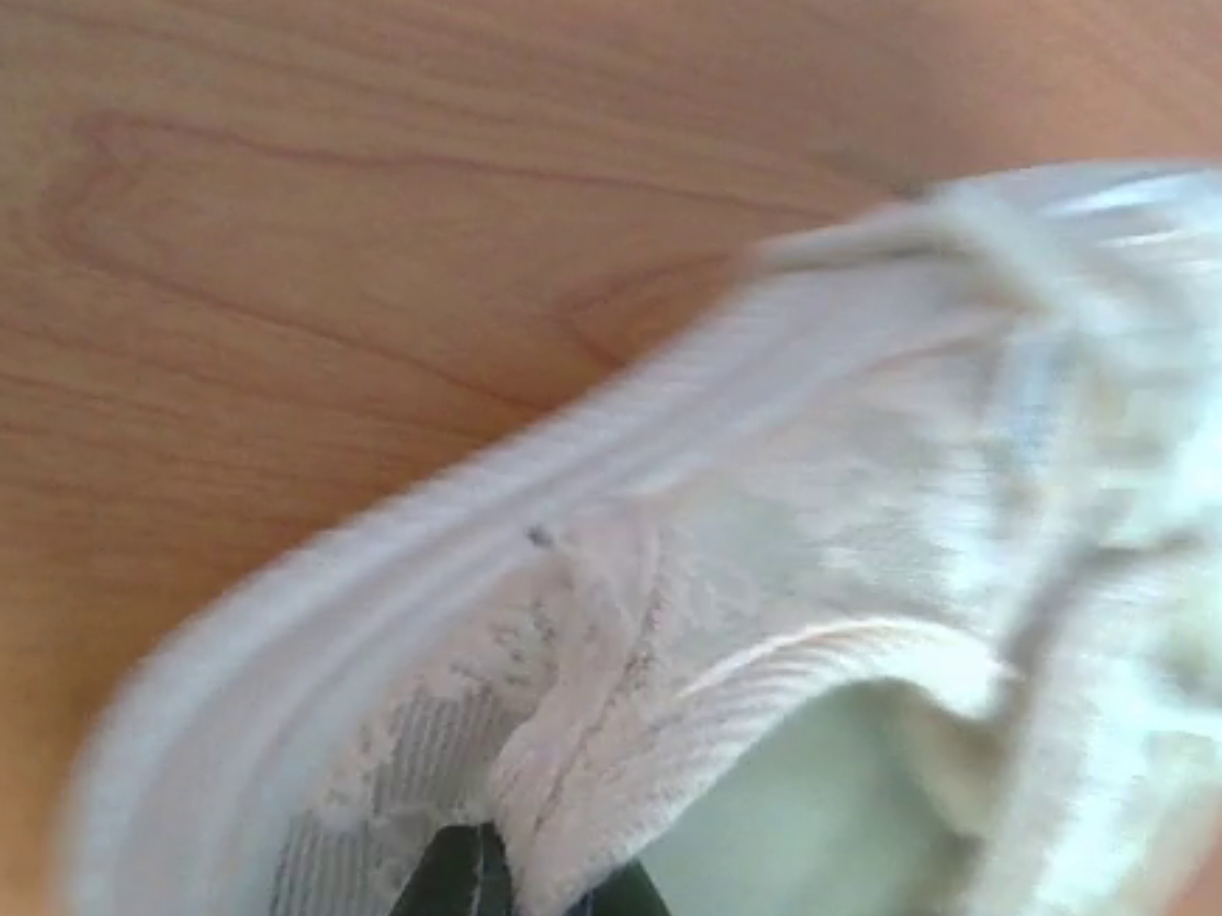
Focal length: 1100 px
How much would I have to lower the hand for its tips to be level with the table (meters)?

0.08 m.

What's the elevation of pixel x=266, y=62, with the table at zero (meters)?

0.00 m.

